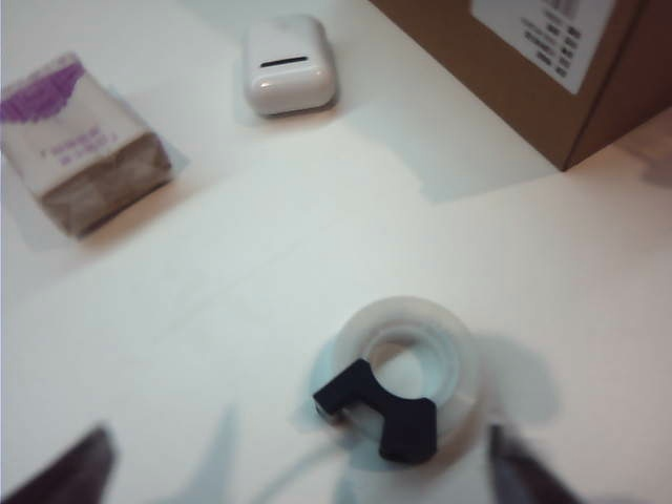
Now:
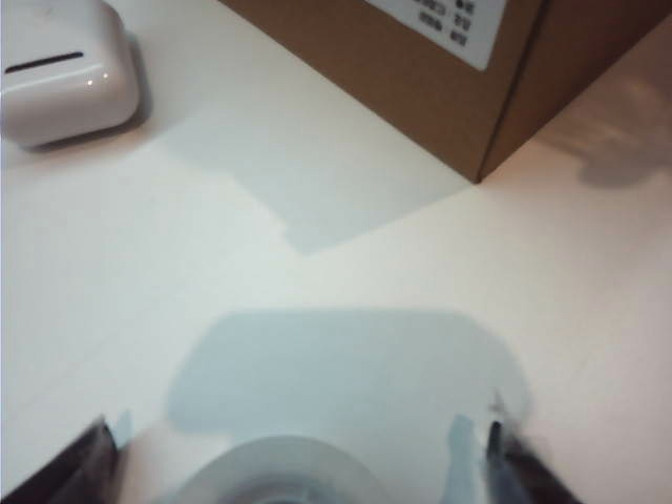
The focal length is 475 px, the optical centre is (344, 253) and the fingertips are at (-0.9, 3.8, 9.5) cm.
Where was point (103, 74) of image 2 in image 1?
[317, 71]
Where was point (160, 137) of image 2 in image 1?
[345, 116]
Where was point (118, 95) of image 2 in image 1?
[325, 87]
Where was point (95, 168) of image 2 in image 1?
[302, 133]
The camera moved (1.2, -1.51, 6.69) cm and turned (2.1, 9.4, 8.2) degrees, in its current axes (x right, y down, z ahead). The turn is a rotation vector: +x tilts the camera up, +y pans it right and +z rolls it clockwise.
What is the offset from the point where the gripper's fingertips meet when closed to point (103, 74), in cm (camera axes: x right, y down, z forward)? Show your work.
In image 1: (317, 71)
Lens distortion: small
With the camera's turn undone = (317, 71) rotated by (-2.1, -9.4, -8.2) degrees = (213, 97)
Parallax in x = 213 - 103 = 110 px
Pixels from centre = 213 - 344 = -131 px
Depth = (focal length · move right - pixels from centre · move ahead) / parallax = (475 · 1.2 - (-131) · 6.69) / 110 = (570 - (-876.39)) / 110 = 1446.39 / 110 = 13.1 cm
Right of the camera = (x - centre x) · depth / focal length = (103 - 344) · 13.1 / 475 = -6.6 cm
Down from the camera = (y - centre y) · depth / focal length = (74 - 253) · 13.1 / 475 = -4.9 cm
From the fingertips = (right, down, depth) - fingertips = (-6.6, -4.9, 13.1) - (-0.9, 3.8, 9.5) = (-5.7, -8.7, 3.6) cm
Between the fingers? no
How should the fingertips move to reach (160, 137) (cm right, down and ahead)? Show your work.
In image 1: (345, 116)
Lens distortion: small
With the camera's turn undone = (345, 116) rotated by (-2.1, -9.4, -8.2) degrees = (248, 139)
Parallax in x = 248 - 160 = 88 px
Pixels from centre = 248 - 344 = -96 px
Depth = (focal length · move right - pixels from centre · move ahead) / parallax = (475 · 1.2 - (-96) · 6.69) / 88 = (570 - (-642.24)) / 88 = 1212.24 / 88 = 13.8 cm
Right of the camera = (x - centre x) · depth / focal length = (160 - 344) · 13.8 / 475 = -5.3 cm
Down from the camera = (y - centre y) · depth / focal length = (137 - 253) · 13.8 / 475 = -3.4 cm
From the fingertips = (right, down, depth) - fingertips = (-5.3, -3.4, 13.8) - (-0.9, 3.8, 9.5) = (-4.4, -7.2, 4.3) cm
Between the fingers? no
